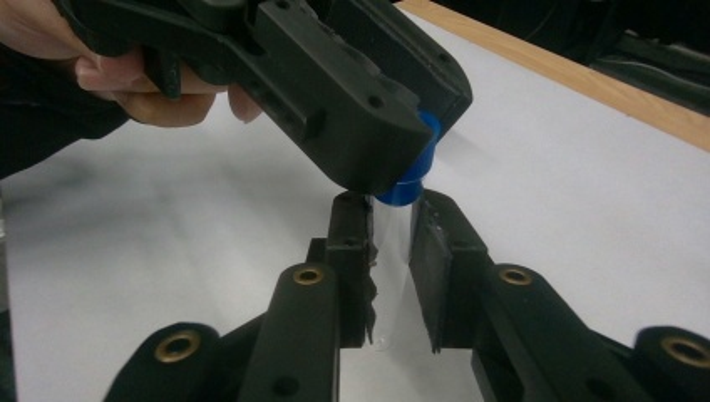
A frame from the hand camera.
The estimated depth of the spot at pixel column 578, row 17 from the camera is 134.7 cm.
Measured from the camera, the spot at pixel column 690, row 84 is 149.0 cm away.
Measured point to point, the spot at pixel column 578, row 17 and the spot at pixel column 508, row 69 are 126.6 cm apart.
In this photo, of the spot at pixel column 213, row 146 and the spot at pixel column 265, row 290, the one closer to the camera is the spot at pixel column 265, row 290.
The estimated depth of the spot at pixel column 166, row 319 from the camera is 21.8 cm.
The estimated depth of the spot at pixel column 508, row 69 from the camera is 41.0 cm.
